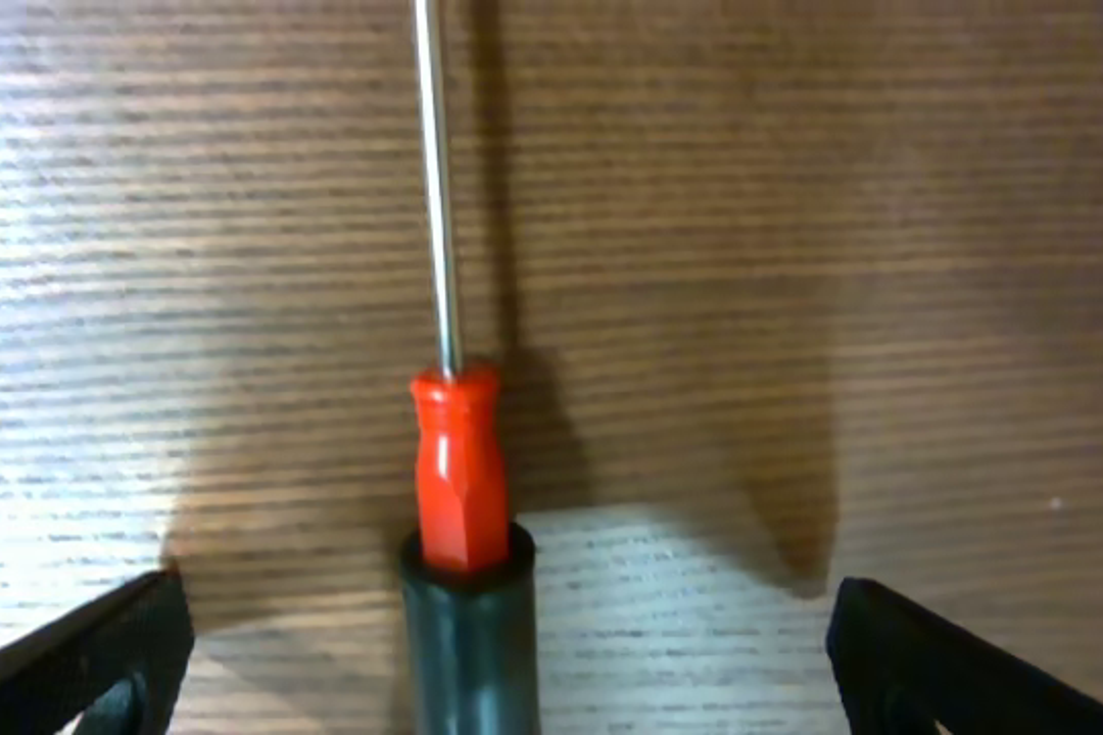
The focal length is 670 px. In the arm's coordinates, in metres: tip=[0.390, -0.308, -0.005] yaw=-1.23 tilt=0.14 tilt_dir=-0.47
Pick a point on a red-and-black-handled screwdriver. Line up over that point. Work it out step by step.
Red-and-black-handled screwdriver: pixel (458, 491)
Spot straight below the gripper: (509, 608)
Gap right in the image ≈ -0.006 m
Gap up in the image ≈ 0.024 m
Image right, in the arm's axes = (cos(yaw), sin(yaw)) = (cos(-1.23), sin(-1.23)) = (0.334, -0.942)
Image up, in the arm's axes = (-sin(yaw), cos(yaw)) = (0.942, 0.334)
Move = gap right · image right + gap up · image up = -0.006 · (0.334, -0.942) + 0.024 · (0.942, 0.334) = (0.021, 0.014) m
Target = tip + move = (0.390, -0.308) + (0.021, 0.014) = (0.411, -0.294) m
Distance to move = √(0.021² + 0.014²) = 0.025 m
Lined up already (within 0.02 m)? 0.025 ≥ 0.02, so no
